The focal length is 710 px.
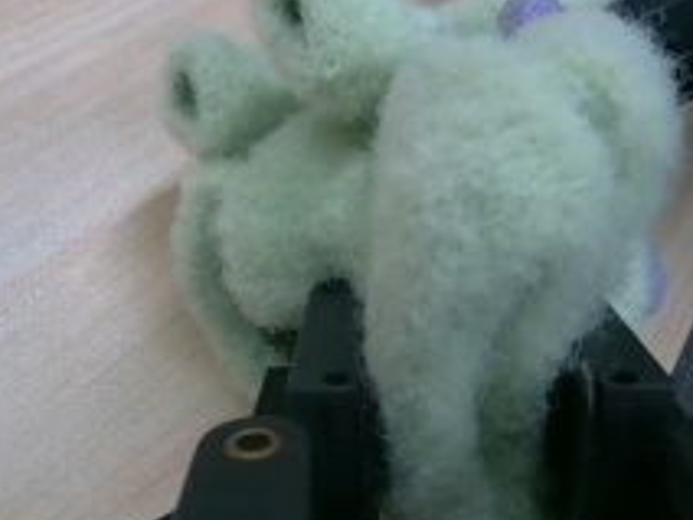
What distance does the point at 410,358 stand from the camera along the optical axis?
7.0cm

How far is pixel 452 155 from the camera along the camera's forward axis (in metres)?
0.06

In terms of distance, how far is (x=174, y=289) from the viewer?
12.3cm

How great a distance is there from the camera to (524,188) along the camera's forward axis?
6.3 centimetres

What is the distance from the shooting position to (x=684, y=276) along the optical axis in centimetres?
18.4

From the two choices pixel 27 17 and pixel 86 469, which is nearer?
pixel 86 469

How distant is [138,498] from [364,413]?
5.1cm

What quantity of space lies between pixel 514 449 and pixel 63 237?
8.2cm

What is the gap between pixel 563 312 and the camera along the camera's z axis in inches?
2.75

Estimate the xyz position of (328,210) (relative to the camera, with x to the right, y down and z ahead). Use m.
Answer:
(-0.002, -0.006, 0.082)

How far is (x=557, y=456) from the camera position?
0.08m

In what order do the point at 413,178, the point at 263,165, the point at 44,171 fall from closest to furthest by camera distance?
the point at 413,178 → the point at 263,165 → the point at 44,171

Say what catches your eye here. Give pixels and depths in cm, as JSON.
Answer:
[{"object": "sock", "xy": [469, 312], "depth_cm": 6.7}]

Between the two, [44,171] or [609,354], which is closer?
[609,354]

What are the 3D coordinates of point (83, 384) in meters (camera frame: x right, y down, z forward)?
(-0.040, 0.019, 0.111)

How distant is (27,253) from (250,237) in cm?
4.9

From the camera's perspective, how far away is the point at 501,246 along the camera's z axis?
0.06 meters
